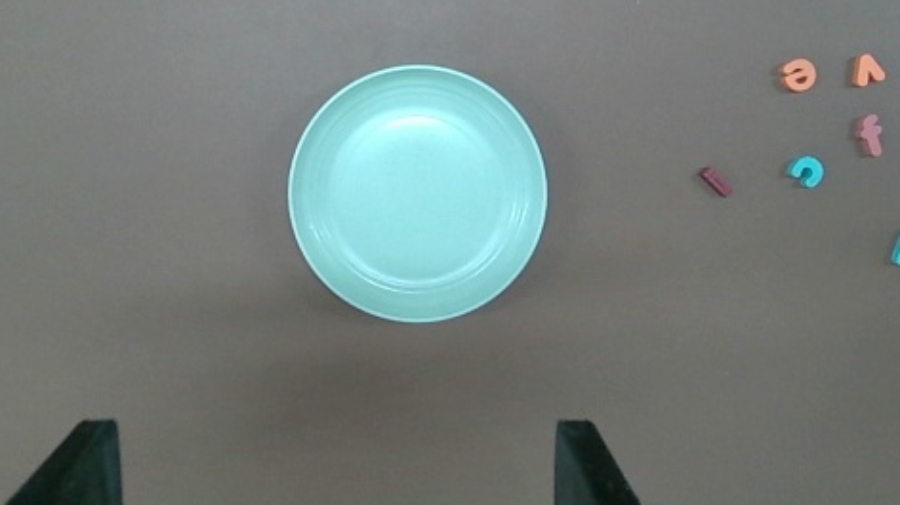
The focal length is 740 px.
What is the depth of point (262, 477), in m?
0.602
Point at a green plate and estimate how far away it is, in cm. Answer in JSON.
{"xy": [420, 195], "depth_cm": 58.4}
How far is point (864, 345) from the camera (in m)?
0.600
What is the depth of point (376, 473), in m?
0.602
